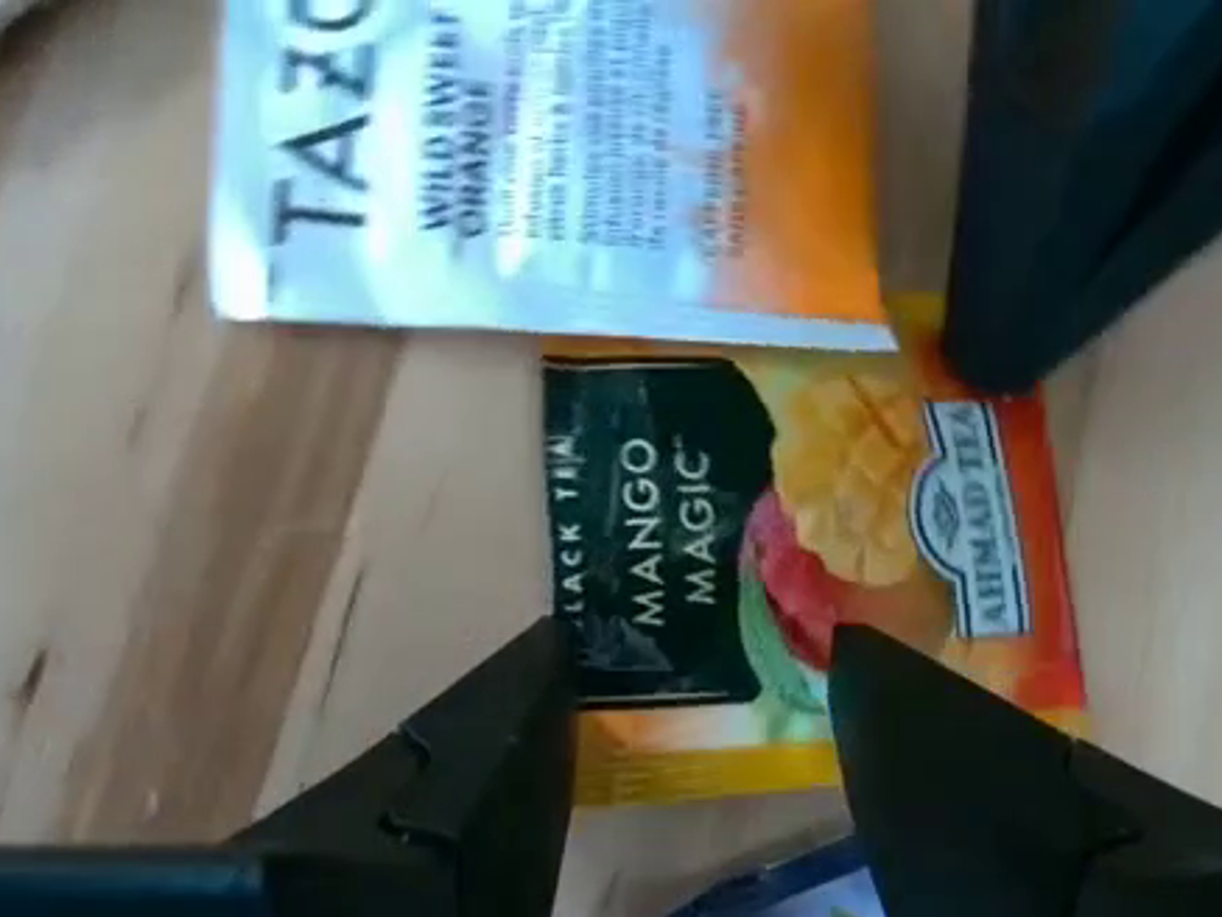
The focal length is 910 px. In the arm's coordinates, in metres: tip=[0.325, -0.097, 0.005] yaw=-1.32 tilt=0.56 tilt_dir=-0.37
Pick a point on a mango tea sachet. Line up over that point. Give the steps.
Mango tea sachet: at (815, 546)
Where the gripper would land: (720, 670)
Offset right in the image ≈ 0.013 m
Offset up in the image ≈ 0.015 m
Image right, in the arm's axes = (cos(yaw), sin(yaw)) = (cos(-1.32), sin(-1.32)) = (0.248, -0.969)
Image up, in the arm's axes = (-sin(yaw), cos(yaw)) = (0.969, 0.248)
Move = offset right · image right + offset up · image up = 0.013 · (0.248, -0.969) + 0.015 · (0.969, 0.248) = (0.018, -0.009) m
New position = tip + move = (0.325, -0.097) + (0.018, -0.009) = (0.343, -0.106) m
Length of the move = √(0.018² + (-0.009)²) = 0.02012 m
Lined up already (within 0.02 m)? 0.02012 ≥ 0.02, so no
